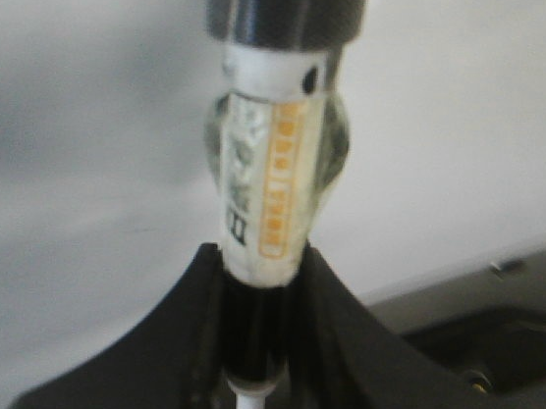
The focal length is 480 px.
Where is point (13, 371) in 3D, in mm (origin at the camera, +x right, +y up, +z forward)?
(-128, -82, 242)

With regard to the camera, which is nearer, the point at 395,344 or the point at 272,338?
the point at 395,344

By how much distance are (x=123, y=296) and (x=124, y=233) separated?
0.05 metres

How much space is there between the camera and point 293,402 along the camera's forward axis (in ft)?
0.35

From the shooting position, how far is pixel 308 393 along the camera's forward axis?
9.0cm

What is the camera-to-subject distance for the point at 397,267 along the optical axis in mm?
263

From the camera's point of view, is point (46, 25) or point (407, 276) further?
point (407, 276)

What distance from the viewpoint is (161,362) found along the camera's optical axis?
0.231 feet

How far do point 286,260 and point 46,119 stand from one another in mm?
80

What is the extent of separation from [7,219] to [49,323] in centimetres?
8.0

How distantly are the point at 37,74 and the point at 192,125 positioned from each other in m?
0.04

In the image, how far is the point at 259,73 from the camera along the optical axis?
0.235 ft

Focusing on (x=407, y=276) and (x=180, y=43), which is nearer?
(x=180, y=43)

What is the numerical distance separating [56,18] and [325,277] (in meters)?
0.08

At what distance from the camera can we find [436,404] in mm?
64

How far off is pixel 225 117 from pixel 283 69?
1.6 cm

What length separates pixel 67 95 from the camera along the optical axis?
12.5 centimetres

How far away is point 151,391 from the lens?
63 mm

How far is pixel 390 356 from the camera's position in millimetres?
76

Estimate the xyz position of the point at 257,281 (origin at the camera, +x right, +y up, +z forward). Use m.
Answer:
(-0.003, -0.015, 0.096)

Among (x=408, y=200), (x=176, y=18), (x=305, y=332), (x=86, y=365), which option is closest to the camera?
(x=86, y=365)

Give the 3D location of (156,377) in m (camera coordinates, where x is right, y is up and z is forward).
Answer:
(-0.016, -0.023, 0.066)

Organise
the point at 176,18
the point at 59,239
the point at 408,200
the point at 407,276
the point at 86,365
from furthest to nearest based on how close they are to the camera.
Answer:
1. the point at 407,276
2. the point at 408,200
3. the point at 59,239
4. the point at 176,18
5. the point at 86,365
